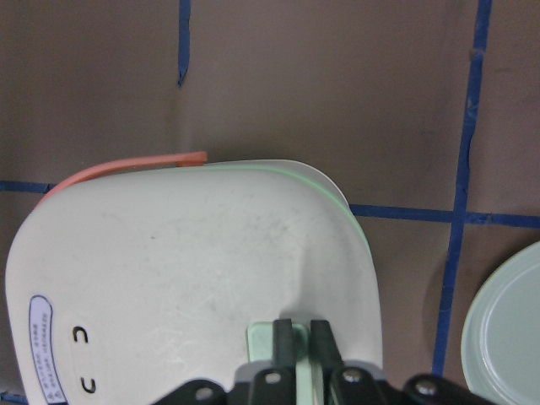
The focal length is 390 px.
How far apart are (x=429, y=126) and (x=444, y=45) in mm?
64

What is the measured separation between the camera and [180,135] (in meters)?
0.351

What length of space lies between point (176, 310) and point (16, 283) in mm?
84

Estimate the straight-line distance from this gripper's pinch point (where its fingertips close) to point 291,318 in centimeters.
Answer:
1.2

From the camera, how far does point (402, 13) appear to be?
1.013ft

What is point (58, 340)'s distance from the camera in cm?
18.2

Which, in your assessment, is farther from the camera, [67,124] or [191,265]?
[67,124]

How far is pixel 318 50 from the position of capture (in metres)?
0.323

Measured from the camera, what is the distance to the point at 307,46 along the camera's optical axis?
0.323m

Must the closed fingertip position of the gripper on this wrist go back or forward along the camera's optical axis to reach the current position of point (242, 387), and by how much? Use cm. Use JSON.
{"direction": "back", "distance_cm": 4.9}

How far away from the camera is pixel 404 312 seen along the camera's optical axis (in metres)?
0.347

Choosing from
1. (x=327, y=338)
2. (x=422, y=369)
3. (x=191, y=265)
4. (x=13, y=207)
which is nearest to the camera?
(x=327, y=338)

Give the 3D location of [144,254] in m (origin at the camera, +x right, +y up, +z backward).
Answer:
(-0.057, -0.024, -0.171)

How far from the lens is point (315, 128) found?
0.333 meters

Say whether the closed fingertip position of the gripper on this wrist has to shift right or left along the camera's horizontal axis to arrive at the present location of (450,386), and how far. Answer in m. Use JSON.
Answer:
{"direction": "right", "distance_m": 0.037}

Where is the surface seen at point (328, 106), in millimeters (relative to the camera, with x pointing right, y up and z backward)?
(45, 79, -329)

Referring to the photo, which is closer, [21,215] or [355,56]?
[355,56]

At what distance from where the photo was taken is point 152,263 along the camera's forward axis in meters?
0.170

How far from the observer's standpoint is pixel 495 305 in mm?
320

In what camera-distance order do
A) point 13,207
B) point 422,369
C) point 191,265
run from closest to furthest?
point 191,265 → point 422,369 → point 13,207

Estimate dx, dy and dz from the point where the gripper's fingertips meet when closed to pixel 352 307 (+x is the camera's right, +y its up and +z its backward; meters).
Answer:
(0.022, 0.015, -0.005)

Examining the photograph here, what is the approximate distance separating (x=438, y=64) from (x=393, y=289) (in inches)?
7.59

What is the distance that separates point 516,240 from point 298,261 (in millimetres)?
253

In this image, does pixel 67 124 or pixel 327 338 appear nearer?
pixel 327 338

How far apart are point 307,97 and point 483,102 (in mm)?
141

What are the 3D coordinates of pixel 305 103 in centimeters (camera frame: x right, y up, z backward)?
(2.5, 8.2, -33.1)

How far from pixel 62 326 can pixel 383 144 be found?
262mm
